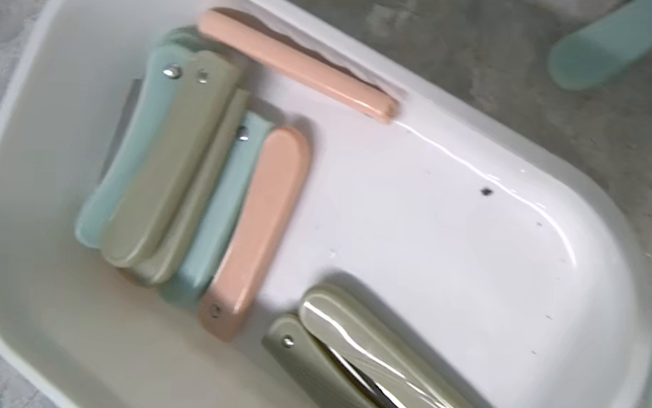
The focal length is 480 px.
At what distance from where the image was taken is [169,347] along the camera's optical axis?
246 millimetres

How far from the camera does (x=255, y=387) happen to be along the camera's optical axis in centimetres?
23.8

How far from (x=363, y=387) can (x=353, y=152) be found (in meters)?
0.099

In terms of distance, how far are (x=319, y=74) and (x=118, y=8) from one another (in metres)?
0.097

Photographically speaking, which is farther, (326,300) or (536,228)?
(326,300)

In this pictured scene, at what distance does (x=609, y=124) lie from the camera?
180 millimetres

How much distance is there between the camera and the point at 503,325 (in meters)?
0.199

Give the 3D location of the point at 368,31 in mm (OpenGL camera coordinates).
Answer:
(22, 75, -220)

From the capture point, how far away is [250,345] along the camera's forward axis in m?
0.245

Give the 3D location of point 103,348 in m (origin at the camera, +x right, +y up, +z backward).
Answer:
(-0.096, -0.060, -0.248)

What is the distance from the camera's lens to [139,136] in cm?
24.2

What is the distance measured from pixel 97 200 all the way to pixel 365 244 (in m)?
0.125

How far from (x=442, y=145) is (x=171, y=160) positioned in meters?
0.122

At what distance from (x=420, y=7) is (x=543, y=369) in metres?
0.159

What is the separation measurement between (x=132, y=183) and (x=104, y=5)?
0.074 metres

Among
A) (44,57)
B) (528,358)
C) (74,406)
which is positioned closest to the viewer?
(528,358)

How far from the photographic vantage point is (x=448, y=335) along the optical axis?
20.8 cm

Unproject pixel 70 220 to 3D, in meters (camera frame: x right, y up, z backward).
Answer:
(-0.116, -0.006, -0.260)

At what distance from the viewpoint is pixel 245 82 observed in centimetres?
24.3

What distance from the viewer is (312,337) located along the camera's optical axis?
0.753 ft

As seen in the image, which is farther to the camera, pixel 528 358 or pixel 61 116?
pixel 61 116

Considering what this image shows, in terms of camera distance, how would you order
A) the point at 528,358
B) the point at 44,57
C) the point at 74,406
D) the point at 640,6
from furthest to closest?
the point at 44,57 → the point at 74,406 → the point at 528,358 → the point at 640,6

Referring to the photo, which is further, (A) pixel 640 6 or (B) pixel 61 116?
(B) pixel 61 116
